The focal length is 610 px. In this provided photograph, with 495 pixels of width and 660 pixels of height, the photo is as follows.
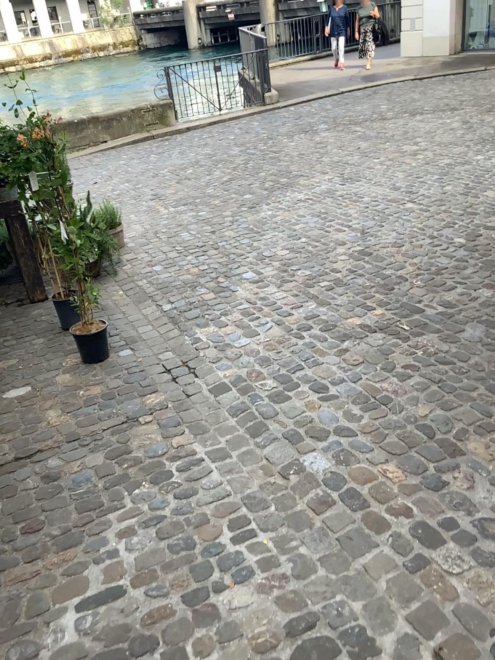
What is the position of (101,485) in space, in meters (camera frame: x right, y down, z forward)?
(-0.57, 0.61, 2.38)

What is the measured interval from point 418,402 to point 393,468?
1.52 feet

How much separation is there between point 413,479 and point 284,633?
76 cm

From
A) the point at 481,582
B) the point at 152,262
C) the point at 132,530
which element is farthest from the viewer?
the point at 152,262

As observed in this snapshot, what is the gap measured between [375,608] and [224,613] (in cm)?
44

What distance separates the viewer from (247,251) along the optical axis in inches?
184

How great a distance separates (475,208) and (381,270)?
139cm

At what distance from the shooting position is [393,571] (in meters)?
1.86

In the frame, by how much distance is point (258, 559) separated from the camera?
6.45 ft

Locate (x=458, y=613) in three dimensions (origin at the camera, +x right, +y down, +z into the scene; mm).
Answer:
(584, 784, 1704)

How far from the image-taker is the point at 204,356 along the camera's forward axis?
10.8 feet

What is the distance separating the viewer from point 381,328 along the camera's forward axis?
3290 mm

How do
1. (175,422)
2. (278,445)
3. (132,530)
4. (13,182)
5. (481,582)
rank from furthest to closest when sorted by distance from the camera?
(13,182) → (175,422) → (278,445) → (132,530) → (481,582)

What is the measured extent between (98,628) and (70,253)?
78.9 inches

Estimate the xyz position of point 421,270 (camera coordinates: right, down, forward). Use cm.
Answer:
(111, -38, 390)

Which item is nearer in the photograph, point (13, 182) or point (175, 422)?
point (175, 422)

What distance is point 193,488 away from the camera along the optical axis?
2.32 meters

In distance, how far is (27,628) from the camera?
1813 millimetres

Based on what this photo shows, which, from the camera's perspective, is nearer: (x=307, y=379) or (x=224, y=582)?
(x=224, y=582)

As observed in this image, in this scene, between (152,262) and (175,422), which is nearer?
(175,422)

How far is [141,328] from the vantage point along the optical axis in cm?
374

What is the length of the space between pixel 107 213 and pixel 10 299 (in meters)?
1.69

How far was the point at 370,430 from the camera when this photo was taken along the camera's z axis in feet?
8.19
